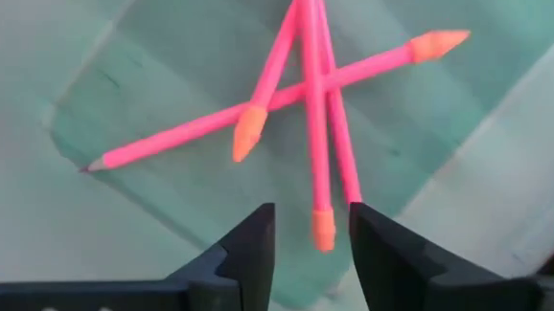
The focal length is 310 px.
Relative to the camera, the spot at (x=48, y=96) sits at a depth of 14.7 cm.
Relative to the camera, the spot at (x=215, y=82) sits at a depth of 15.0 cm.
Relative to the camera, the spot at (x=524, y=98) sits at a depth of 16.1 cm.
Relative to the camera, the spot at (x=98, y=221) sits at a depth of 15.8 cm.
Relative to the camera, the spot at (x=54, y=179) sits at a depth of 15.3 cm.
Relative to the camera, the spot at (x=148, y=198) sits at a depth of 15.8 cm.
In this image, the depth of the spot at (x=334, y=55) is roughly 15.1 cm.
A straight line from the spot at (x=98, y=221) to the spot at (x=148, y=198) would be 2.8 cm long.
